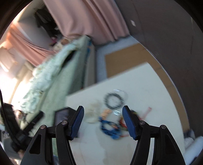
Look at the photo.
the point at x=98, y=82 farther than the point at x=106, y=93 by ... 0.708 m.
the point at x=144, y=71 depth (from camera) ... 0.258 m.
true distance the point at x=106, y=93 to the point at x=76, y=48 ... 0.721 m.
spatial distance the point at x=124, y=114 to the point at x=144, y=71 ... 0.221 m.
the point at x=68, y=50 distance from lens ... 0.702 m.
